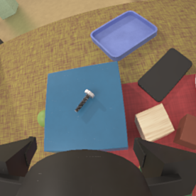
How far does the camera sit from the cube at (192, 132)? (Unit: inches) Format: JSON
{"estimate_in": 10.0}
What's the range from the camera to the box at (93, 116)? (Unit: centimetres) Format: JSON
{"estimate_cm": 28.1}
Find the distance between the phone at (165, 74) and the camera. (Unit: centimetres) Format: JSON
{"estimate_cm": 35.4}
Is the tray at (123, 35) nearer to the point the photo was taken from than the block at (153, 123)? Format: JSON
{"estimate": false}
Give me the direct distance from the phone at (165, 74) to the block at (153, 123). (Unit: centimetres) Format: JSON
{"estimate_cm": 14.3}
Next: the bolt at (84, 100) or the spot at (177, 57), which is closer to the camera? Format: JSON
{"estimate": "bolt at (84, 100)"}
